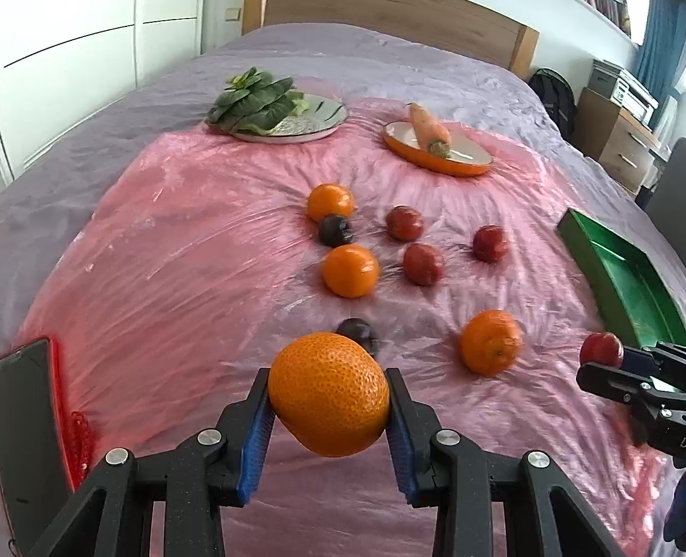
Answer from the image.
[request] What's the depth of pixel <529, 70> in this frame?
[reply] about 1257 millimeters
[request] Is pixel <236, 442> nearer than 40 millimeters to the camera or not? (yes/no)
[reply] no
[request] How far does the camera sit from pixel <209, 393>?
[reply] about 151 millimeters
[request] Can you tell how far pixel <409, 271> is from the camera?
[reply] about 233 millimeters
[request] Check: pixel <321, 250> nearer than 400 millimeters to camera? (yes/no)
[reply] yes
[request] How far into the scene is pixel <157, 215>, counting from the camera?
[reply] about 222 millimeters
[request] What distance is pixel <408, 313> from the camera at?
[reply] about 216 millimeters
